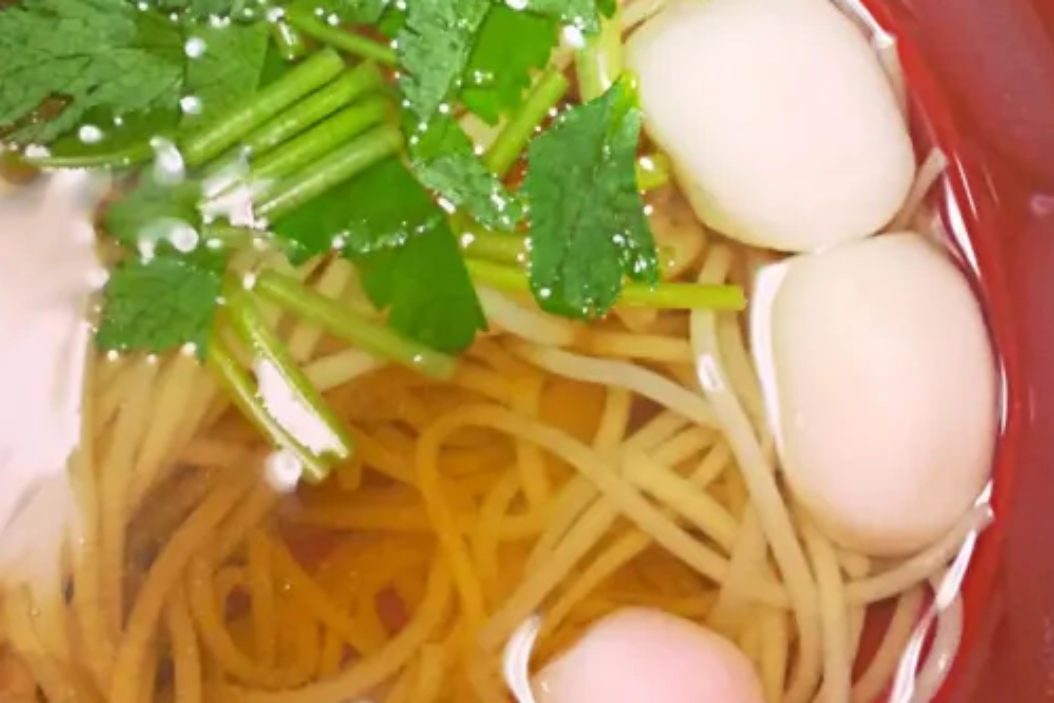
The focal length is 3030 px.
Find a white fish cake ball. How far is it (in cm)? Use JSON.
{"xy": [883, 389], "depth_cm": 27.1}
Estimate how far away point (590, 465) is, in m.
0.28
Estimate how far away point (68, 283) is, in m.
0.27
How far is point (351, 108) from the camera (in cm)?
27.4
